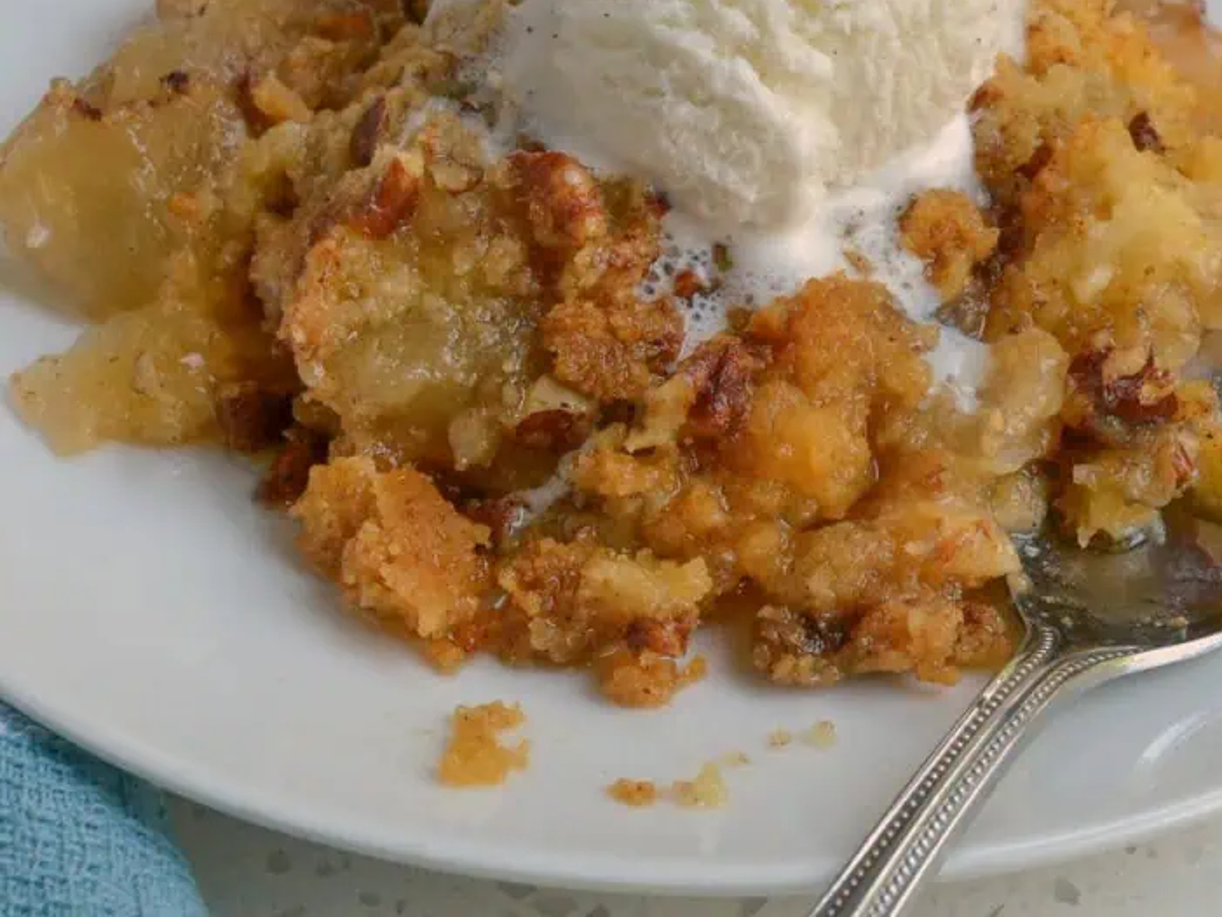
I'd like to know the width of the chopped pecan piece at (558, 201). Give it in inches.
Answer:
Just about 0.4 inches.
Quick check: width of the toasted pecan on topping at (722, 386), in inches?
Answer:
It's about 0.4 inches across.
distance from camera to the toasted pecan on topping at (722, 386), in inches?
Answer:
17.0 inches or so.
